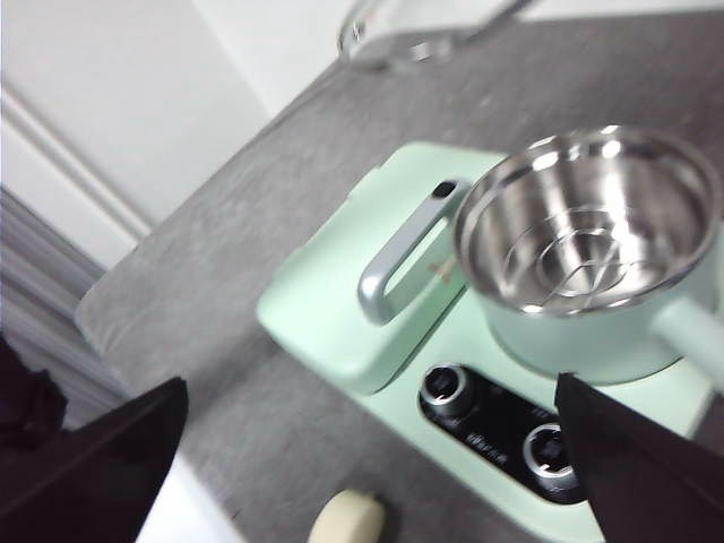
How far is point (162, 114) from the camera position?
1.442 metres

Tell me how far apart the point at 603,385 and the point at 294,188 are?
54.5 cm

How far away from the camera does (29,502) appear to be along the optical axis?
0.241ft

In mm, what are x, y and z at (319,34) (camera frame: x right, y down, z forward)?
(-116, -532, 1157)

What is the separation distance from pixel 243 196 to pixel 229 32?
819mm

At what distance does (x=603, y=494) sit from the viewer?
10.1 centimetres

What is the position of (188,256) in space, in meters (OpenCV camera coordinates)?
(-0.276, -0.021, 0.771)

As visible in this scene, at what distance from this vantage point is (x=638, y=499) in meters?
0.090

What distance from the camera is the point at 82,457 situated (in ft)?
0.278

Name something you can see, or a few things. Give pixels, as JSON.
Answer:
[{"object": "wire rack", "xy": [588, 227]}]

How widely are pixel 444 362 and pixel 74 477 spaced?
0.327 meters

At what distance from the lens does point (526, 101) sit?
657 mm

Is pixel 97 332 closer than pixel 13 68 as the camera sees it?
Yes

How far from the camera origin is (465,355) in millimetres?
386

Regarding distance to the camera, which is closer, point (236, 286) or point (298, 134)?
point (236, 286)

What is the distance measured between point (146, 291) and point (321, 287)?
0.416 m

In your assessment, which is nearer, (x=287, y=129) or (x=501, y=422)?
(x=501, y=422)

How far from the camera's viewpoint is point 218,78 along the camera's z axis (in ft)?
4.949
